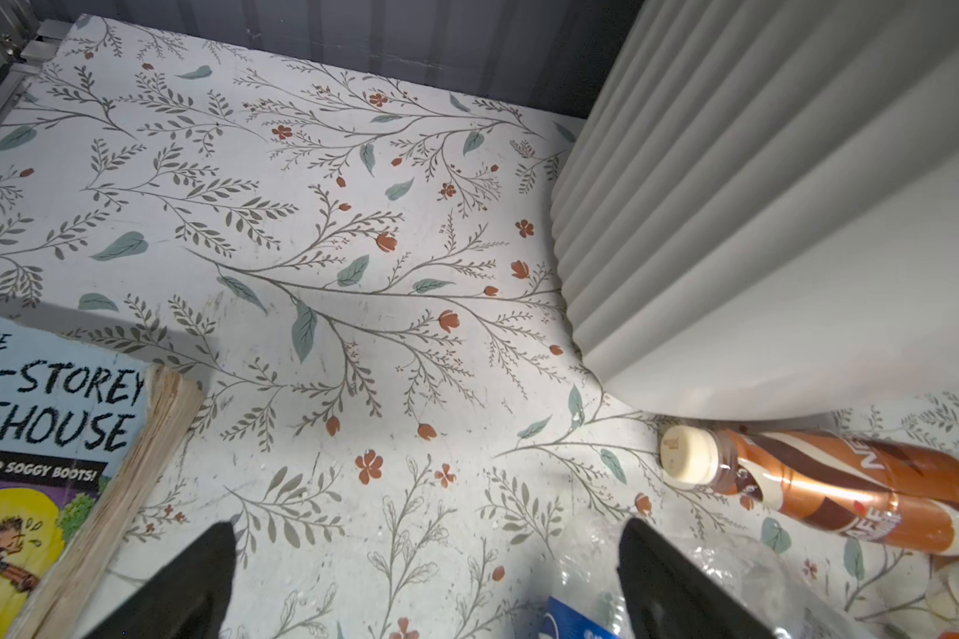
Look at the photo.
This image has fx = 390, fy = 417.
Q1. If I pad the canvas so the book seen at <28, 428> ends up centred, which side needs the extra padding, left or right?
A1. Left

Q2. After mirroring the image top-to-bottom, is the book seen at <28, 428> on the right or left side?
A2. Left

